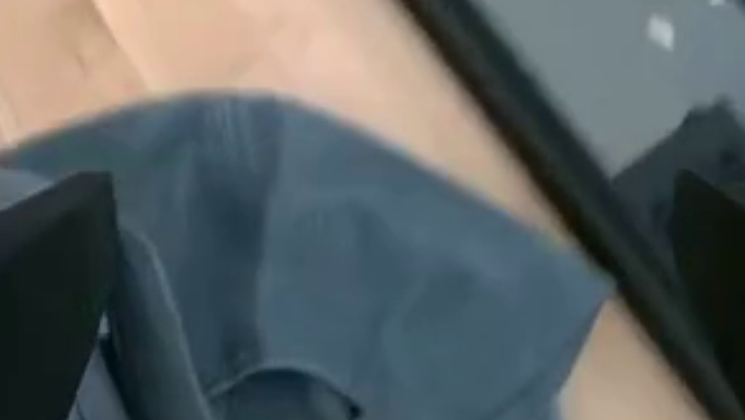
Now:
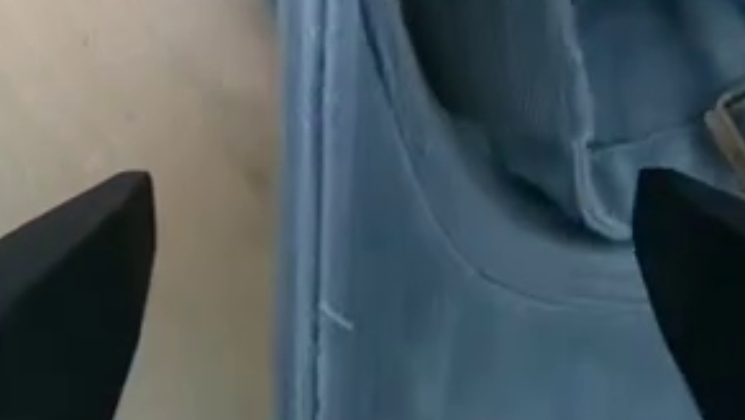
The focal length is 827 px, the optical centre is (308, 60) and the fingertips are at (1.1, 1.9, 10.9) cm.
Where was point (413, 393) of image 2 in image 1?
out of view
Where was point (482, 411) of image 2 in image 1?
out of view
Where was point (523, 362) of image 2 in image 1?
out of view
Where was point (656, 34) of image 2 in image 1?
[291, 403]
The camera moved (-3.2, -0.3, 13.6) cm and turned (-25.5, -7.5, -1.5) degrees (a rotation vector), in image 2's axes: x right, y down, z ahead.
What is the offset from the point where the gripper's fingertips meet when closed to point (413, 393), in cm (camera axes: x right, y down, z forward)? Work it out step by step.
Match in image 1: out of view, so can't triangulate
Estimated depth ≈ 13.6 cm
Right of the camera = (x - centre x) * depth / focal length = (413 - 308) * 13.6 / 827 = 1.7 cm
Down from the camera = (y - centre y) * depth / focal length = (393 - 60) * 13.6 / 827 = 5.5 cm
From the fingertips = (right, down, depth) - fingertips = (1.7, 5.5, 13.6) - (1.1, 1.9, 10.9) = (0.6, 3.6, 2.7) cm
Between the fingers? no
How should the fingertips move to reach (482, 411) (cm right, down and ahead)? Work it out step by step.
Match in image 1: out of view, so can't triangulate
Estimated depth ≈ 13.9 cm
Right of the camera = (x - centre x) * depth / focal length = (482 - 308) * 13.9 / 827 = 2.9 cm
Down from the camera = (y - centre y) * depth / focal length = (411 - 60) * 13.9 / 827 = 5.9 cm
From the fingertips = (right, down, depth) - fingertips = (2.9, 5.9, 13.9) - (1.1, 1.9, 10.9) = (1.8, 4.0, 3.0) cm
Between the fingers? no
